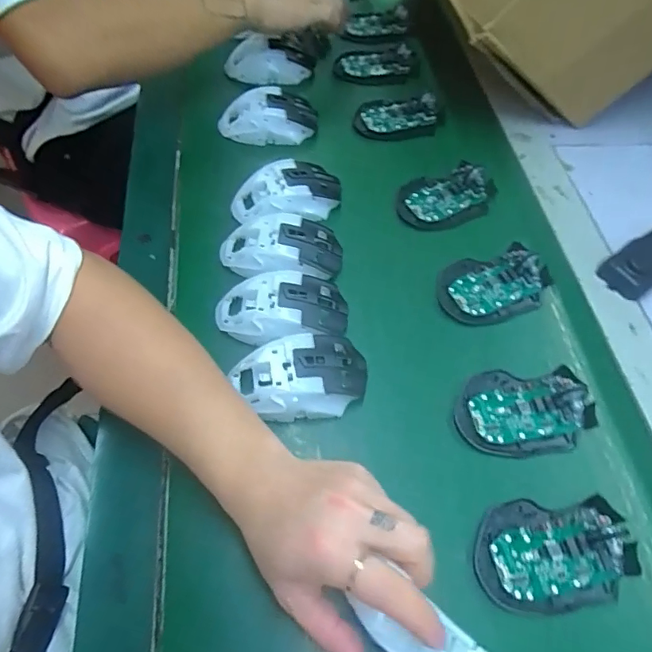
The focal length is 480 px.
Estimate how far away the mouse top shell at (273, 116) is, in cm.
58.0
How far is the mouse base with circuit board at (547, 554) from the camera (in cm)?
34.8
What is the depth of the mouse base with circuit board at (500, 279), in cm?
47.5
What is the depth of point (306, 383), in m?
0.384
